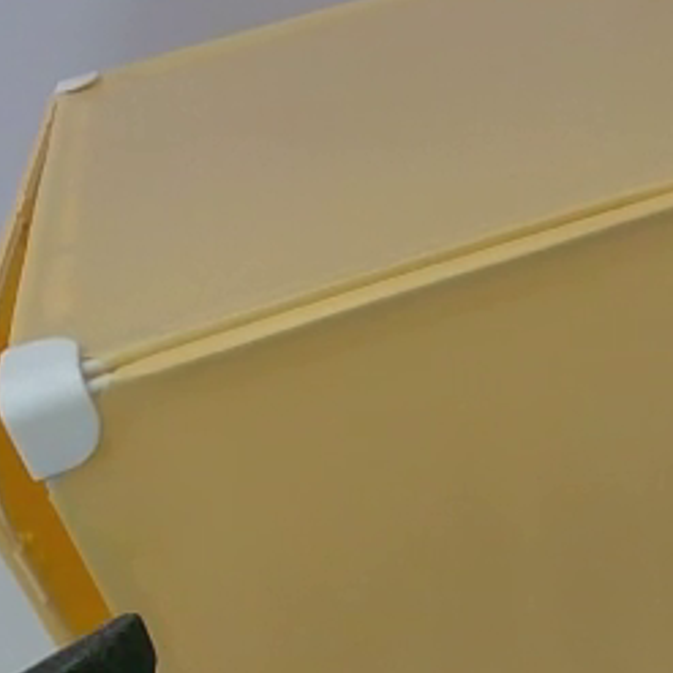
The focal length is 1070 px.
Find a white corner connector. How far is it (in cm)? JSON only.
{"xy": [47, 407], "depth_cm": 26.5}
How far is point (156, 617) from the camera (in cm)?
30.6
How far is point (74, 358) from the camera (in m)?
0.269
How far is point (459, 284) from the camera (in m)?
0.278
